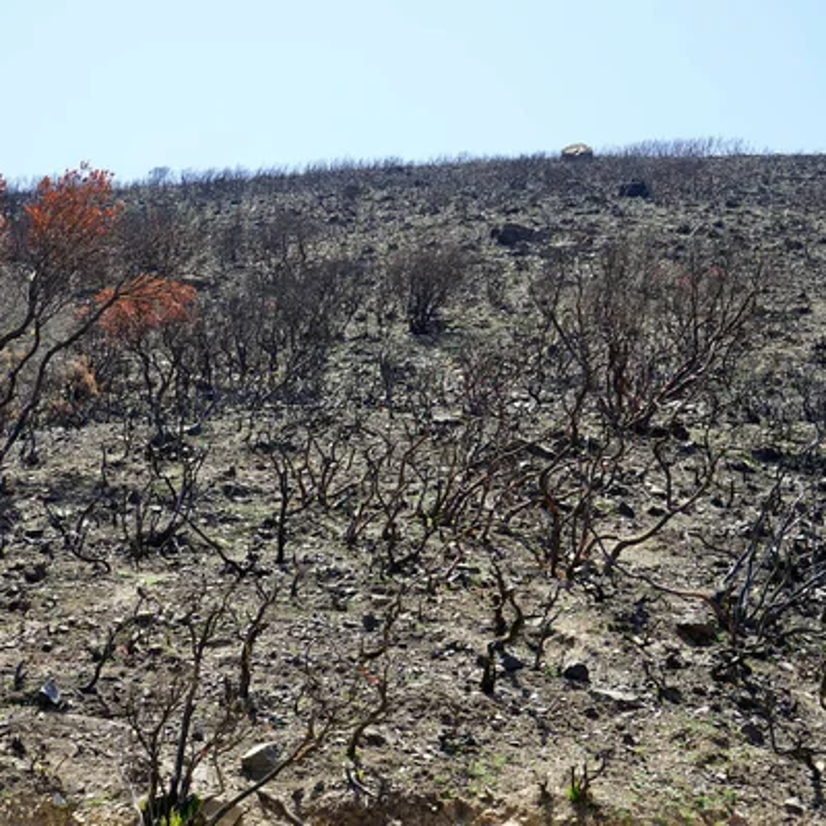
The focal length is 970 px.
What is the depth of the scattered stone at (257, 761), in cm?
369.1
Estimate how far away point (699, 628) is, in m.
5.121
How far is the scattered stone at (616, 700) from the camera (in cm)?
437.5
